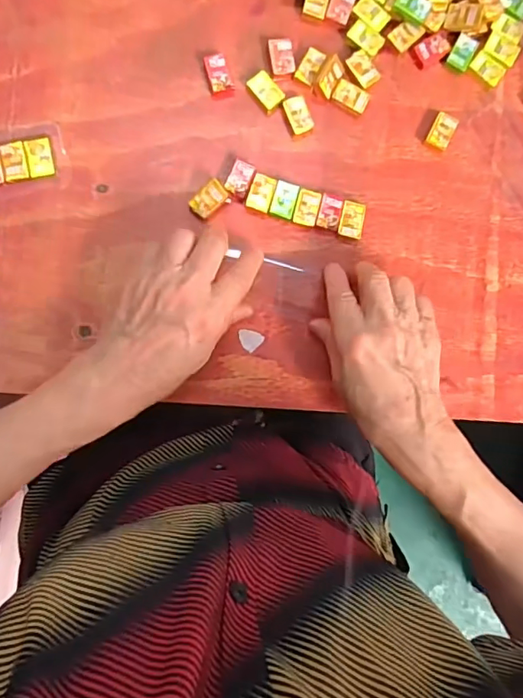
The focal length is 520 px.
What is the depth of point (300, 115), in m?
0.372
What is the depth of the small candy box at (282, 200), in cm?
37.6
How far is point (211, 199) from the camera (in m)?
0.359
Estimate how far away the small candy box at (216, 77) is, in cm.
37.0
